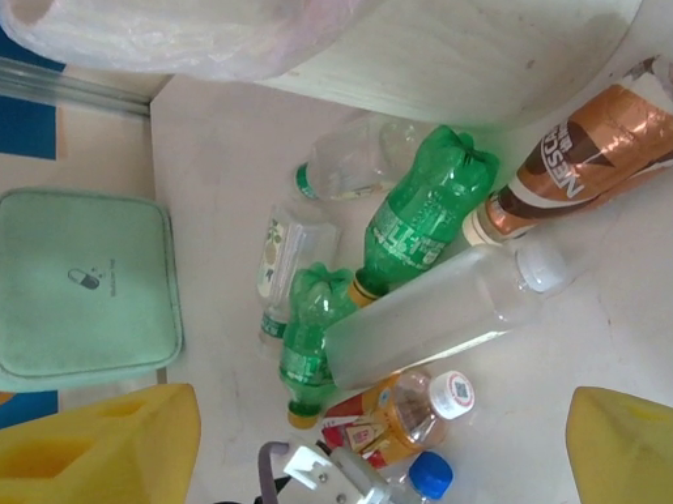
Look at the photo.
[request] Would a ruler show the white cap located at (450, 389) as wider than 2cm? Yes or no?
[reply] yes
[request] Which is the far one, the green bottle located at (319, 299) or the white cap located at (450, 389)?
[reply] the green bottle
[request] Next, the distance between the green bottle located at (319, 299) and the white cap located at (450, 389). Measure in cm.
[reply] 14.0cm
